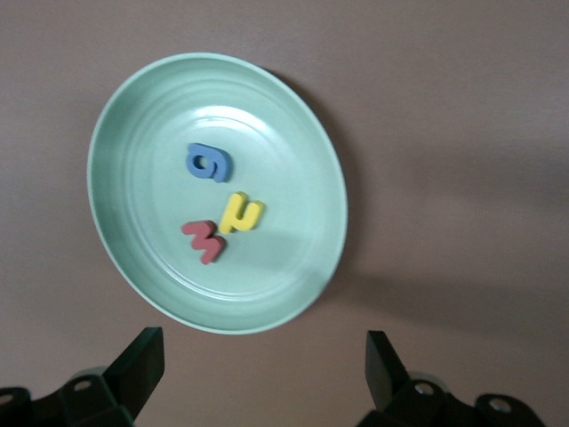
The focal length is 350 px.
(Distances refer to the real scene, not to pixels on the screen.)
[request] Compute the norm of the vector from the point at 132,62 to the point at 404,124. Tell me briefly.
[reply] That's roughly 202 millimeters.
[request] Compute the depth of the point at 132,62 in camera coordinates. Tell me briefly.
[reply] That's 256 millimeters.
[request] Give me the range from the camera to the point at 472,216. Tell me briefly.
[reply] I'd say 217 millimeters.
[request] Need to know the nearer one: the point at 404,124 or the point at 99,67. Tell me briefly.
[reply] I'd say the point at 404,124.
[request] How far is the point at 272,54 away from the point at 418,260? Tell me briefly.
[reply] Somewhere around 168 millimeters.
